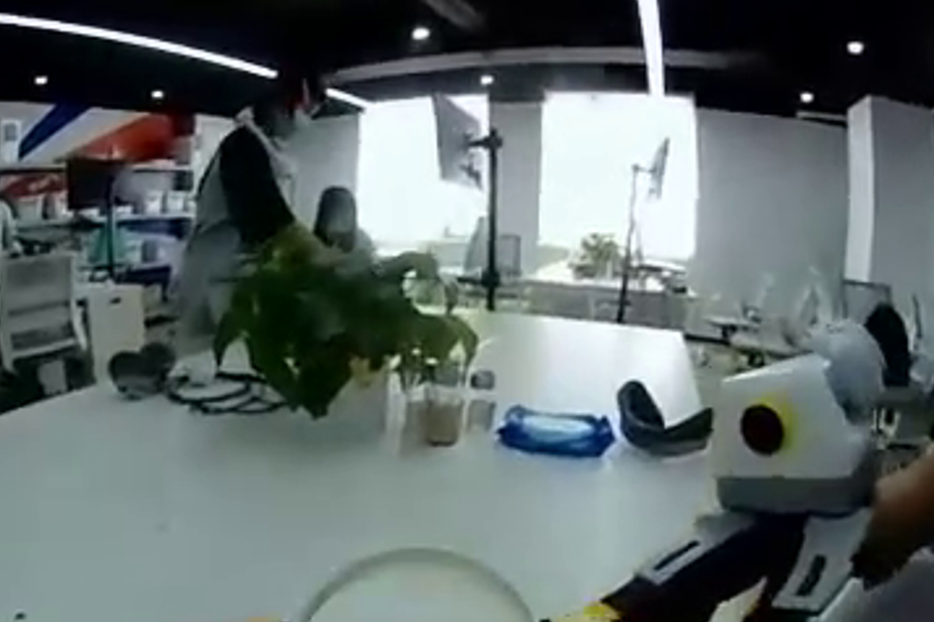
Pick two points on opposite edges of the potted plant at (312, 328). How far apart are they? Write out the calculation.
True span: about 39.5 cm
Endpoints: (222, 319), (477, 347)
Apparent span = sqrt((477 - 222)^2 + (347 - 319)^2) = 257 px
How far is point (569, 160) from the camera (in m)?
5.307
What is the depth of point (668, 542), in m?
0.560
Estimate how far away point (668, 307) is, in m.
3.164
